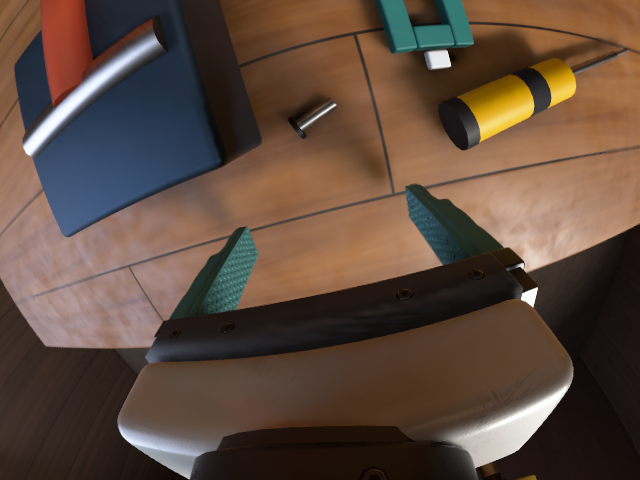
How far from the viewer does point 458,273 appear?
6.7 cm

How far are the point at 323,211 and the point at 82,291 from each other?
0.322 metres

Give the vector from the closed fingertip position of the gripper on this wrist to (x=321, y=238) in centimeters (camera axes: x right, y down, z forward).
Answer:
(-0.4, 1.2, 2.7)

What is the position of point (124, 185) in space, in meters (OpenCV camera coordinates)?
(-0.099, -0.028, 0.112)

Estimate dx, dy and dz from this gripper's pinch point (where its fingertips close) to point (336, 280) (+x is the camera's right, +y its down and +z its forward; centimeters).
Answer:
(0.8, 4.7, 4.5)

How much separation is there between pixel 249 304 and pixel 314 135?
0.160 meters

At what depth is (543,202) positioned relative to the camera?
0.192 m

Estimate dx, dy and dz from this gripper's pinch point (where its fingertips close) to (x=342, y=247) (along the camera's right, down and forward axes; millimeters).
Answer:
(12, 19, 31)

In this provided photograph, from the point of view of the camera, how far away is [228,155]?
11.2 cm

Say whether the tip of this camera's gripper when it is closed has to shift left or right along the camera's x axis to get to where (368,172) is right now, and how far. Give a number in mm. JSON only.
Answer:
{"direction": "right", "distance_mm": 29}

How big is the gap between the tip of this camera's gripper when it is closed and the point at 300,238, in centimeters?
3.6

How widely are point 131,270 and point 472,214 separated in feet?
1.065

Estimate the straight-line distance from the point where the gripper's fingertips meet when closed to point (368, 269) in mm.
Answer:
65

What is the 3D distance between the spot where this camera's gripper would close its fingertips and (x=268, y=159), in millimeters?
61

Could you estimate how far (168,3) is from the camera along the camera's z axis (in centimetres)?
7.3

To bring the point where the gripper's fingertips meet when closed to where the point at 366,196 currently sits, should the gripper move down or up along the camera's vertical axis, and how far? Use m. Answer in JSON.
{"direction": "up", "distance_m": 0.019}

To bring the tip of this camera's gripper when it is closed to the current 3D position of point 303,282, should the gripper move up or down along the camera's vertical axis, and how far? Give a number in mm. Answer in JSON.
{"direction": "down", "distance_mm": 49}

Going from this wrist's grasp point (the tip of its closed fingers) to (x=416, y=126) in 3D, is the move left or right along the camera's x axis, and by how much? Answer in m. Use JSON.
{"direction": "right", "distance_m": 0.062}

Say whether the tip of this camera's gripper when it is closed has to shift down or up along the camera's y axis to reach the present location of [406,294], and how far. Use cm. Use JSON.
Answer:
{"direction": "down", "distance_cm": 2.7}

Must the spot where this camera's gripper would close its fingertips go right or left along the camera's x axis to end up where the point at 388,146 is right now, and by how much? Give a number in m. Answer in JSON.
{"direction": "right", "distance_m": 0.042}
